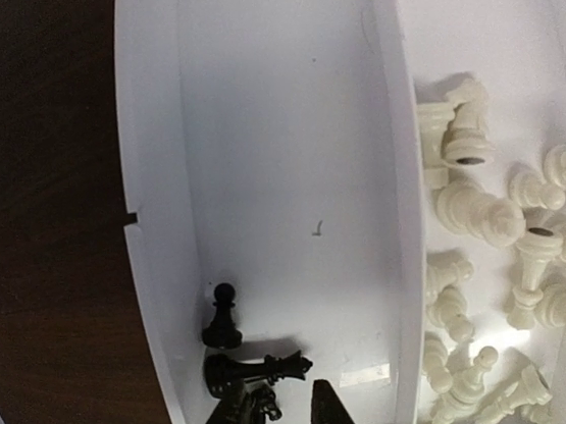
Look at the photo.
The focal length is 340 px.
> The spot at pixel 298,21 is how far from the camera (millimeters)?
It's 114 millimeters away.
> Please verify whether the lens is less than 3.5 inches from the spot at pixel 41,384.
nope
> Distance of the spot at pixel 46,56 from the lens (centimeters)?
It's roughly 13.5 centimeters from the lens.
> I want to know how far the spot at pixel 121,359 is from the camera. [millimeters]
Looks like 149 millimeters.
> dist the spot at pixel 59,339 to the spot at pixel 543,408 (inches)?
That's roughly 9.9 inches.
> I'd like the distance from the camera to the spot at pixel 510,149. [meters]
Somewhere near 0.108 meters.
